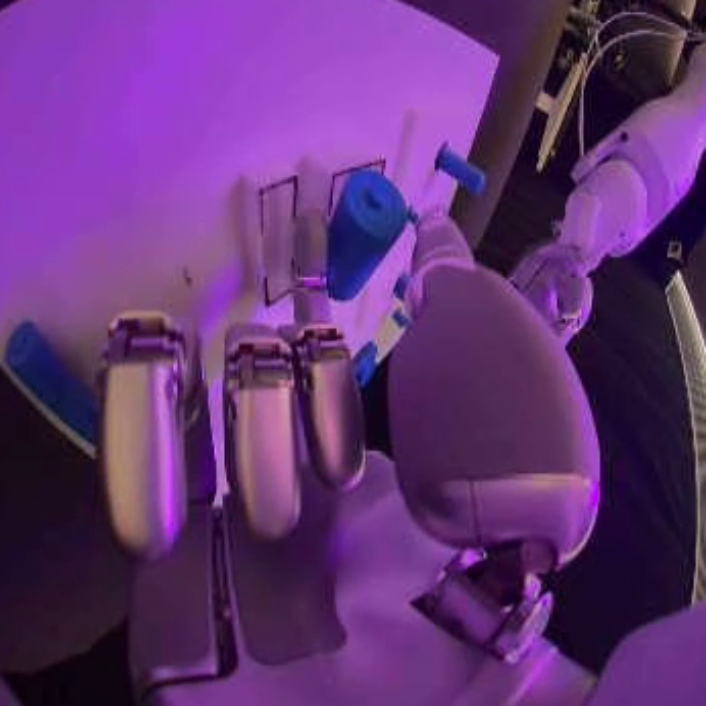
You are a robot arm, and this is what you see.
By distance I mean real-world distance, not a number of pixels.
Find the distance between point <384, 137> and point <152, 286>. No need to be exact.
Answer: 14 centimetres.
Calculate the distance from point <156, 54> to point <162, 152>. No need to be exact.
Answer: 3 centimetres.
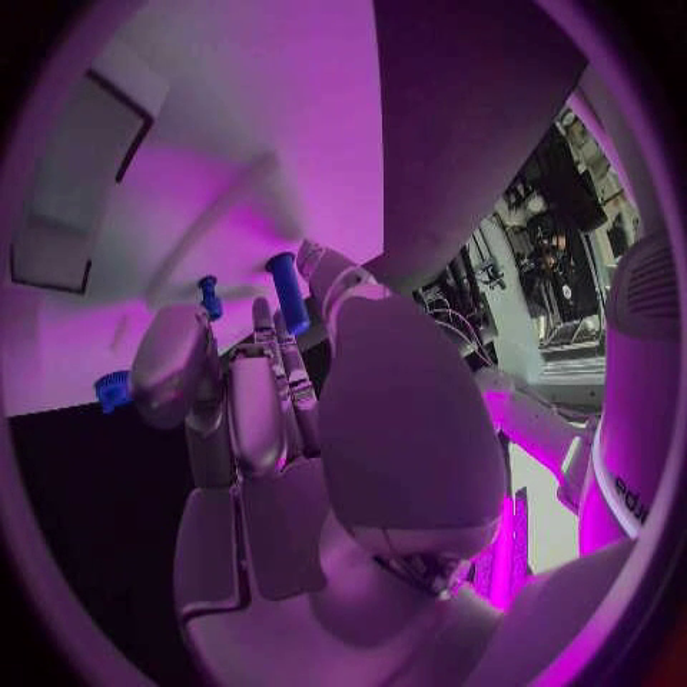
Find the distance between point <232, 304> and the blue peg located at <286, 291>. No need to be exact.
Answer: 6 centimetres.
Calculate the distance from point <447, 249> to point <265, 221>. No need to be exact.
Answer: 35 centimetres.
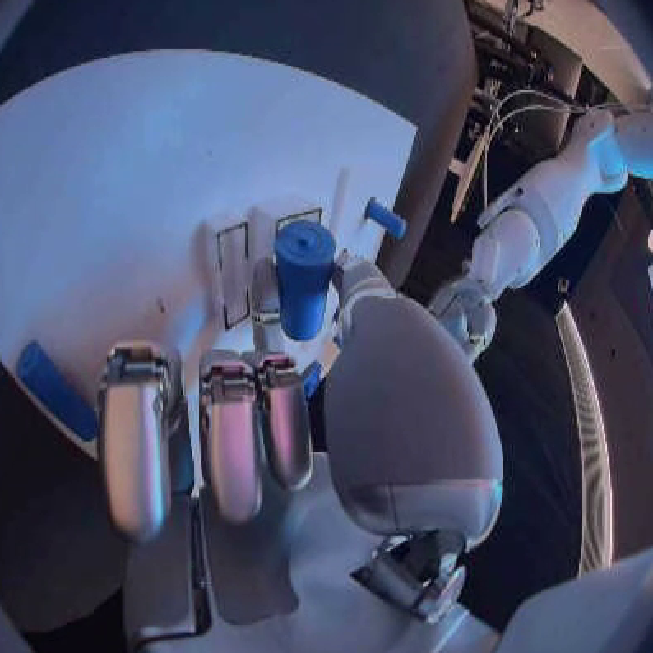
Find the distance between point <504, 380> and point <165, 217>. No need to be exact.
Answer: 156 centimetres.
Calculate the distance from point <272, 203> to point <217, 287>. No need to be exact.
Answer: 5 centimetres.
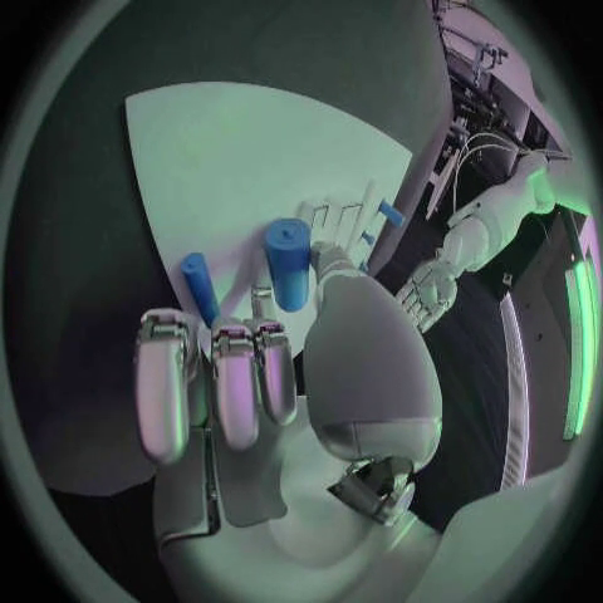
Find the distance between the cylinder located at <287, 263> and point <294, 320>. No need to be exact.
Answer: 16 centimetres.
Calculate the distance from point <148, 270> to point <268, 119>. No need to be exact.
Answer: 10 centimetres.
